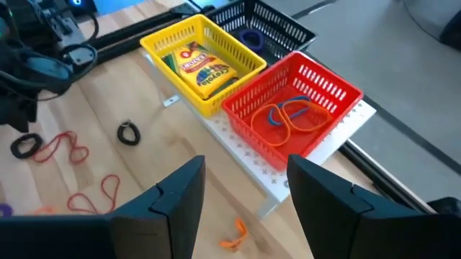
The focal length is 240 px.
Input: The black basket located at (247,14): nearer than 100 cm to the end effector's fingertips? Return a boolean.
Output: true
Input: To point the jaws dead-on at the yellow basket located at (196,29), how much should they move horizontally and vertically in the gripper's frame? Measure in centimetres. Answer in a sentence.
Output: Aligning the claw with the yellow basket located at (196,29) in the gripper's frame takes 6.6 cm to the left and 7.4 cm up.
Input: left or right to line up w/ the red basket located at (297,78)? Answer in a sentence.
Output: For alignment with the red basket located at (297,78), the direction of travel is right.
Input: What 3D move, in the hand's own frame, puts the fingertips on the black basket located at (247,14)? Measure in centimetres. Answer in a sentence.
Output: The hand-frame displacement from the fingertips to the black basket located at (247,14) is 2.2 cm to the right, 10.2 cm up and 38.2 cm forward.
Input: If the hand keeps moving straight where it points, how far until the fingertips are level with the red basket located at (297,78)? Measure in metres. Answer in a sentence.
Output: Ignoring sideways offset, the red basket located at (297,78) is ahead of the fingertips along the gripper's pointing direction by 0.264 m.
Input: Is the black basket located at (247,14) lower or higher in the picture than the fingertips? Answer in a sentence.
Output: The black basket located at (247,14) is higher in the picture.
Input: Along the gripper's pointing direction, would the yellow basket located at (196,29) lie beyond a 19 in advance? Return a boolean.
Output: false
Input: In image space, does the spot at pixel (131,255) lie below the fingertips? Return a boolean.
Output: True.
